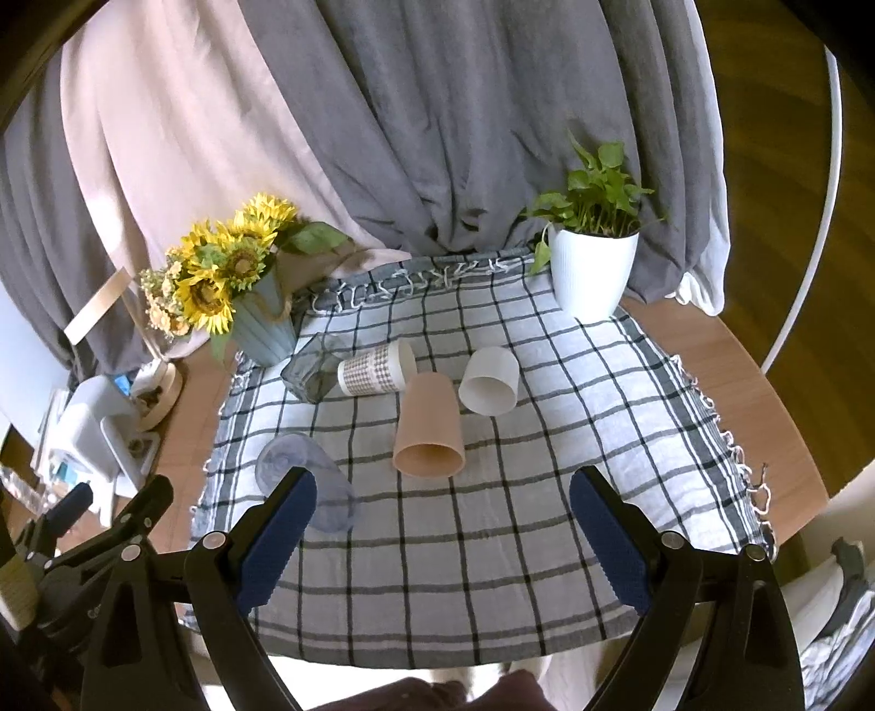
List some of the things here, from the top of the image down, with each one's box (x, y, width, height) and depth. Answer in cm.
green potted plant: [524, 136, 129, 188], 39.7 cm
yellow sunflower bouquet: [139, 194, 209, 146], 33.8 cm
white plant pot: [550, 230, 88, 94], 42.6 cm
checkered tablecloth: [192, 253, 576, 415], 28.7 cm
blue-gray vase: [232, 270, 65, 97], 50.4 cm
patterned paper cup: [337, 339, 80, 58], 40.8 cm
white cup: [458, 347, 62, 70], 38.2 cm
beige cup: [393, 372, 72, 105], 31.2 cm

